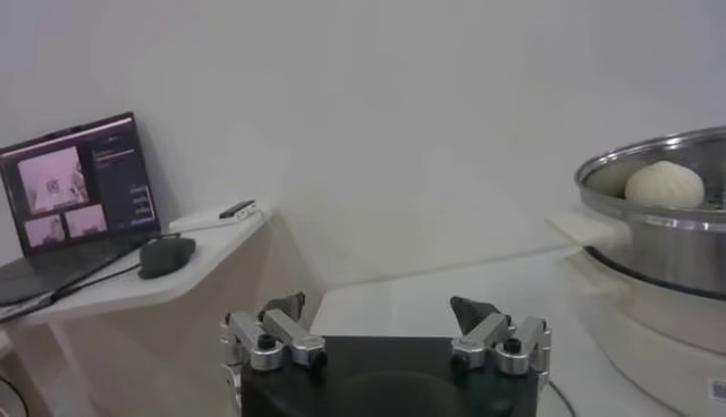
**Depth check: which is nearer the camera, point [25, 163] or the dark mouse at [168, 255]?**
dark mouse at [168, 255]

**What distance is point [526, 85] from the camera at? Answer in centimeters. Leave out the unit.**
65.1

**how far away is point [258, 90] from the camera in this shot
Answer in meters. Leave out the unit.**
0.720

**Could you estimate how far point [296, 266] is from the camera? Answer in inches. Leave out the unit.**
31.7

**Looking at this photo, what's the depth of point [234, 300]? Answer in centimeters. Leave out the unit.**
85.3

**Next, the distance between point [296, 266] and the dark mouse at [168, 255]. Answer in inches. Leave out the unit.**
12.5

